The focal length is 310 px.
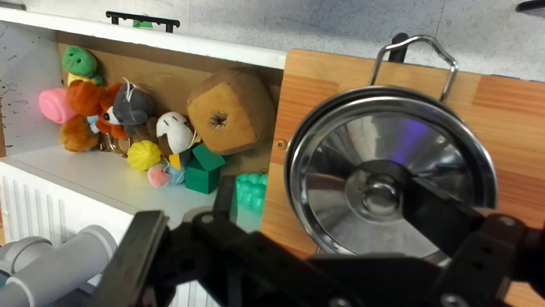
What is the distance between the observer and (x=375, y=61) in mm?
179

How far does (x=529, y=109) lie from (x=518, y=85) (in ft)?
0.05

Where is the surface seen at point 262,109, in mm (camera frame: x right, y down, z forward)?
(-9, -40, 280)

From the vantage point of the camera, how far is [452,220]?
118 mm

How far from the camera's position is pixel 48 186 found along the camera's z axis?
330mm

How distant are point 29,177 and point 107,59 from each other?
15.6cm

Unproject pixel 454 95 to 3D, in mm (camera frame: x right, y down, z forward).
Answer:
(98, -32, 169)

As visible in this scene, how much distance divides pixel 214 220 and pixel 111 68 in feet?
1.10

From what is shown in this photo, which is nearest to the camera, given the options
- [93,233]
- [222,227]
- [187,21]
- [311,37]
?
[222,227]

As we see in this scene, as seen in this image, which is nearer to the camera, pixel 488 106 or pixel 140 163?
pixel 488 106

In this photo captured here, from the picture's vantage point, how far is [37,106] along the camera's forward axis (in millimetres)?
379

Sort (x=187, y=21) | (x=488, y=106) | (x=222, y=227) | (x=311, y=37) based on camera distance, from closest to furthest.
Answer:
(x=222, y=227) < (x=488, y=106) < (x=311, y=37) < (x=187, y=21)

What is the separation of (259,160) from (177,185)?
10.5cm

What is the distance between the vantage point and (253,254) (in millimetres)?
85

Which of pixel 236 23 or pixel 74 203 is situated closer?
pixel 74 203

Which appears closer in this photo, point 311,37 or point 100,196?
point 100,196

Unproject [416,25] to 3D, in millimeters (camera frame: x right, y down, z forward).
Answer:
(298, -266, 648)

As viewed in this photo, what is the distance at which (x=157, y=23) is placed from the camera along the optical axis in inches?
27.29

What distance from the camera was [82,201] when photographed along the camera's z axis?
12.33 inches

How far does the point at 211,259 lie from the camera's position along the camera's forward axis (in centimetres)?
10.0

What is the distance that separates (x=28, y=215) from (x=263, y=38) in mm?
603

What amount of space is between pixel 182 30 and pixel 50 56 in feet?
1.68

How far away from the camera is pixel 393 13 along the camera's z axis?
655 millimetres
